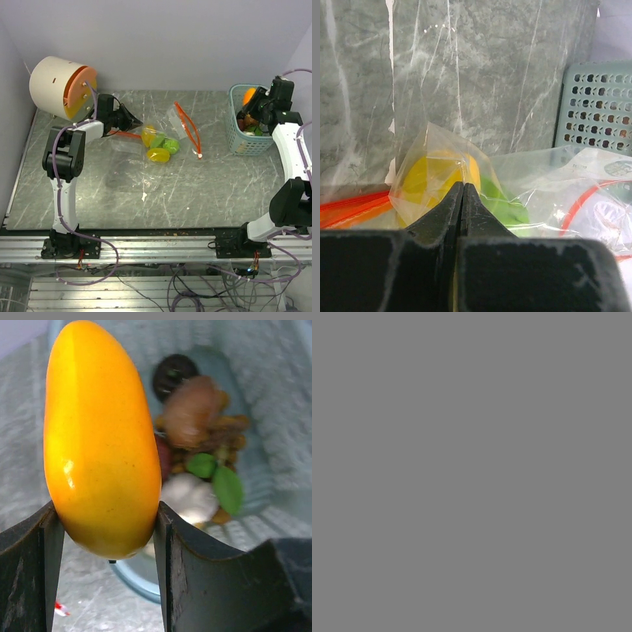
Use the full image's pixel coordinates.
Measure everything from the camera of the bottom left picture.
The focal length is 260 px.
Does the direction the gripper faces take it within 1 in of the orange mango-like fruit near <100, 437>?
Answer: no
